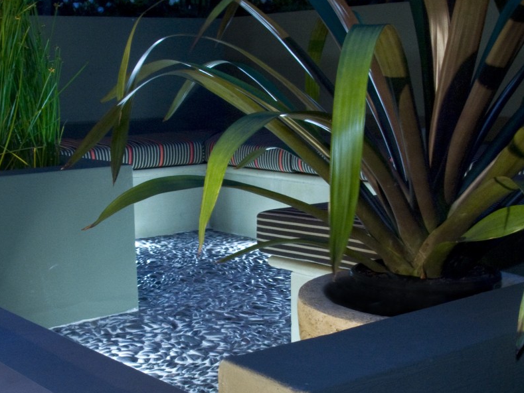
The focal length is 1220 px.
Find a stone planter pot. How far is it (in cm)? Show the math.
Position in the image: (338, 314)
Edge pixels: (297, 316), (523, 280)
Span in the image = √((523 − 297)² + (316 − 280)²) = 229 px
True span ≈ 50.4 cm
Distance from the camera = focal length × true span / span in the image = 1220 × 50.4 / 229 = 268.5 cm
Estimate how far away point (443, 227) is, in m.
2.61
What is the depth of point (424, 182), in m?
2.61
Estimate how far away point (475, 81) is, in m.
2.60
